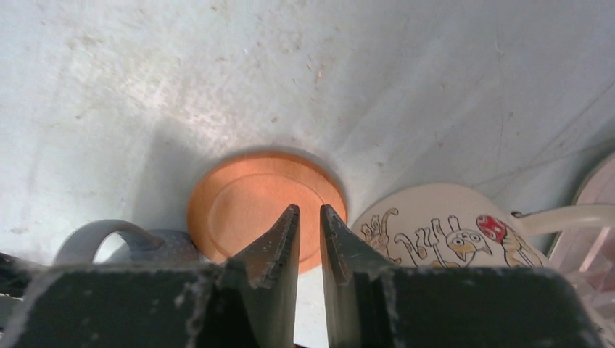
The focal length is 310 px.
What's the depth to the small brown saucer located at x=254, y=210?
171 mm
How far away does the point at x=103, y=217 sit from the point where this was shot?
175 mm
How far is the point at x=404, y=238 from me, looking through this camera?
148 mm
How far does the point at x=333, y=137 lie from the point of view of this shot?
158 mm
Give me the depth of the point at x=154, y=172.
162 mm
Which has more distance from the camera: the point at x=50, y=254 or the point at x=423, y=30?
The point at x=50, y=254
